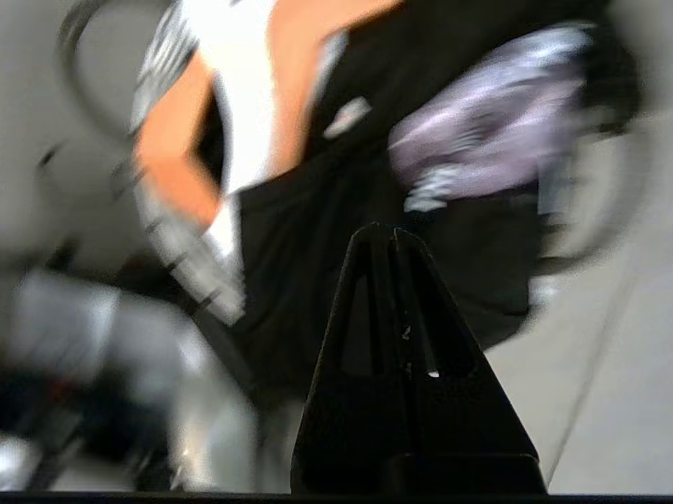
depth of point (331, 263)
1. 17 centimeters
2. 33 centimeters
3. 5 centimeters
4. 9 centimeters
2.
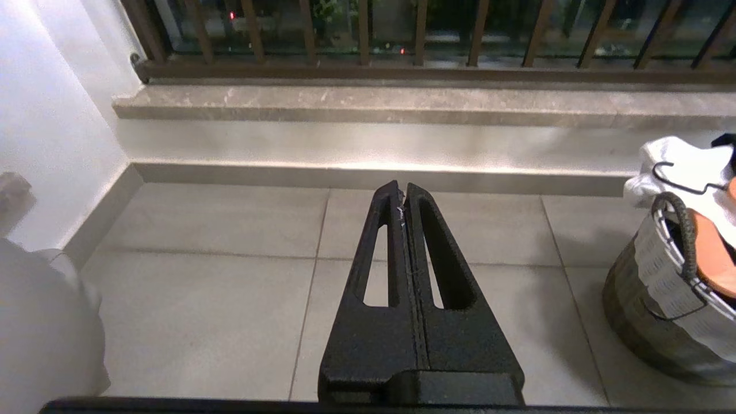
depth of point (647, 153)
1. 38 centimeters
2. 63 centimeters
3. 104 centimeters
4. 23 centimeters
2.
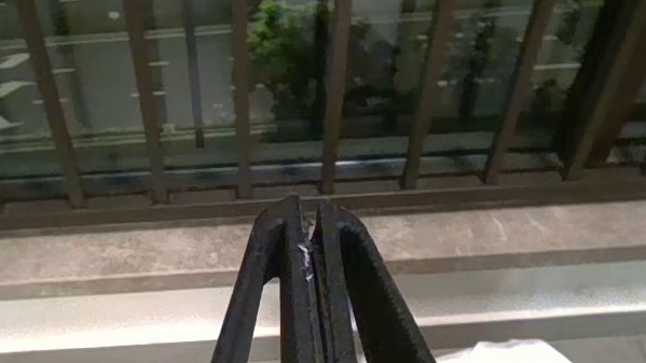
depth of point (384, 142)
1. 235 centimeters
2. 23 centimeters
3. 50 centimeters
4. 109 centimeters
4.
